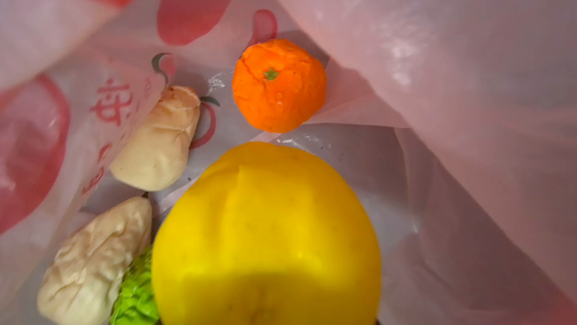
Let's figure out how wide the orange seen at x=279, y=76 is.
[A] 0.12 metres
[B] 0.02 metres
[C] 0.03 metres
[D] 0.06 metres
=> D
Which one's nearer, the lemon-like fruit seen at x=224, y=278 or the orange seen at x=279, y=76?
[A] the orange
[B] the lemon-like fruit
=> B
